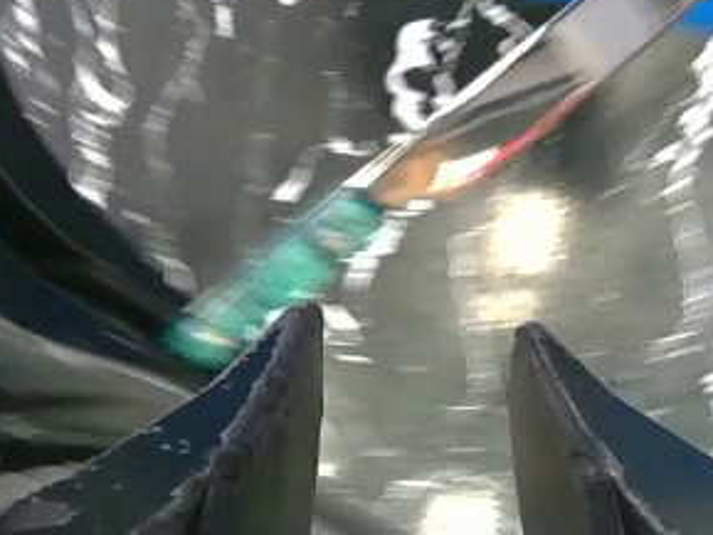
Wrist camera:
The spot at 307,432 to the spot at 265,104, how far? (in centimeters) My estimate is 25.3cm.
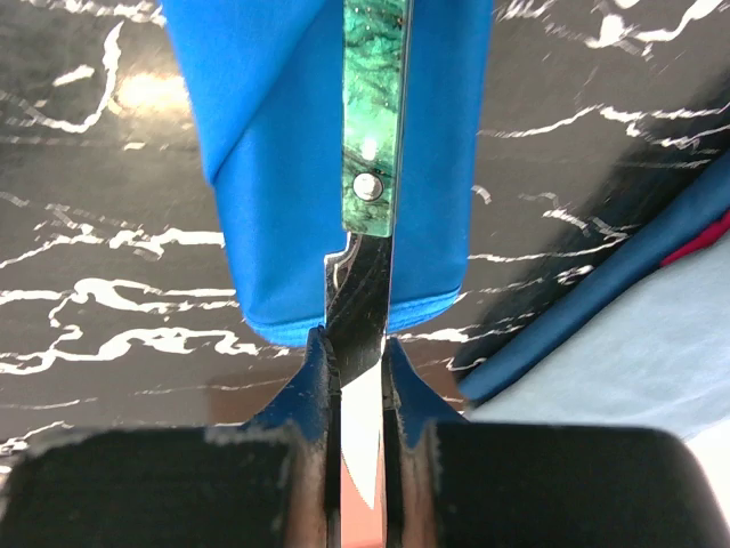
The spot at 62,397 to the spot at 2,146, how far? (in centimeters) My estimate is 17.5cm.
